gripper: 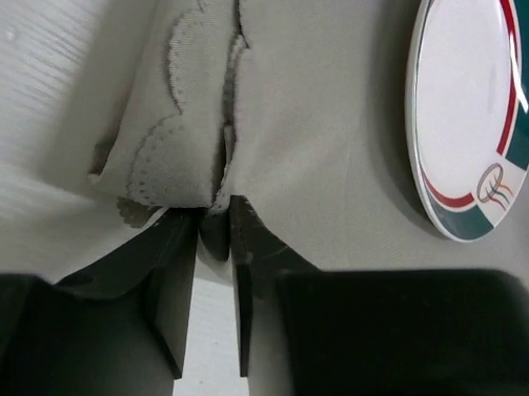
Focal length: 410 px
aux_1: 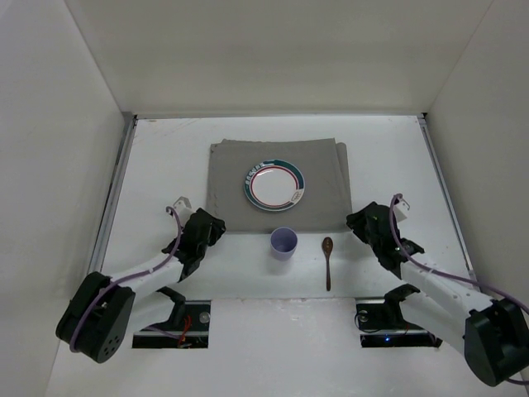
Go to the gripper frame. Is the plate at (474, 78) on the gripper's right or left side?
right

